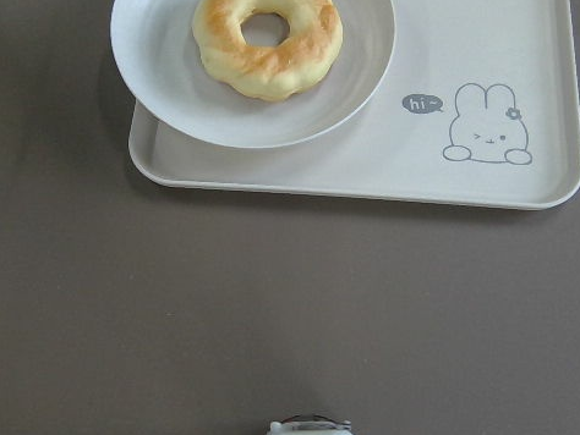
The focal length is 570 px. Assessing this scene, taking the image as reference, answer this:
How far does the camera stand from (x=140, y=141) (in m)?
0.404

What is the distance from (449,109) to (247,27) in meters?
0.159

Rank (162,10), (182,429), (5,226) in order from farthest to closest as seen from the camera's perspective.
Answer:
(162,10) → (5,226) → (182,429)

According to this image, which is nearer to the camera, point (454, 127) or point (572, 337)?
point (572, 337)

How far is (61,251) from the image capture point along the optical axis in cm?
38.4

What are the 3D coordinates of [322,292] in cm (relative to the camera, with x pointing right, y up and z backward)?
(2.1, -4.9, -36.9)

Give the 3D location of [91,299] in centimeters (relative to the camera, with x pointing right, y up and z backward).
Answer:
(-13.1, -5.5, -37.1)

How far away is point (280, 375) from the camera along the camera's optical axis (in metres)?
0.351

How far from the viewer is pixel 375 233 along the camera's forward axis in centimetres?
38.2

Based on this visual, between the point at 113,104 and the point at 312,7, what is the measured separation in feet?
0.529

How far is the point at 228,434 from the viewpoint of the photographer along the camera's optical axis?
1.115 feet

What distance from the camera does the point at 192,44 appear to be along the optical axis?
16.70 inches

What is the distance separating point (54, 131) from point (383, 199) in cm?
24.4

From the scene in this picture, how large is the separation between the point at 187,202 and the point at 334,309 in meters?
0.125

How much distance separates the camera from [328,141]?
0.404 meters

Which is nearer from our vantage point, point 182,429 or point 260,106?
point 182,429

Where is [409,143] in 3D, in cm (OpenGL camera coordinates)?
(8.3, 5.2, -40.2)

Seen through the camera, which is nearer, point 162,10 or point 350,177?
point 350,177

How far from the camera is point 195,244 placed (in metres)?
0.383

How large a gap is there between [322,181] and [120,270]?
0.149m

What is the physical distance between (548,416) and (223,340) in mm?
201

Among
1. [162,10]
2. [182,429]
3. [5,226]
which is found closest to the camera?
[182,429]

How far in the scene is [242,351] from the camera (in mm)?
357
